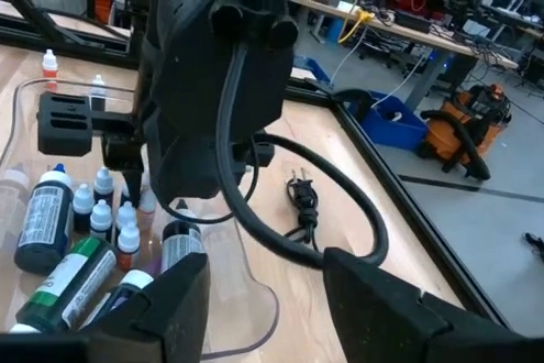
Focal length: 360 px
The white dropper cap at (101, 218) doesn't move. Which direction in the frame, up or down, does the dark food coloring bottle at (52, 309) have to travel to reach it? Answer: Up.
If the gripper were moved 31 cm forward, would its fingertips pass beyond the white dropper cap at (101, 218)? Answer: Yes.
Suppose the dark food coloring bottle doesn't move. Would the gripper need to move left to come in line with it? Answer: Yes.
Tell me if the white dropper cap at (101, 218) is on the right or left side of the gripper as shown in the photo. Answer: Left.
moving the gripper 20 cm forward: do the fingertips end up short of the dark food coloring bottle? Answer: No.
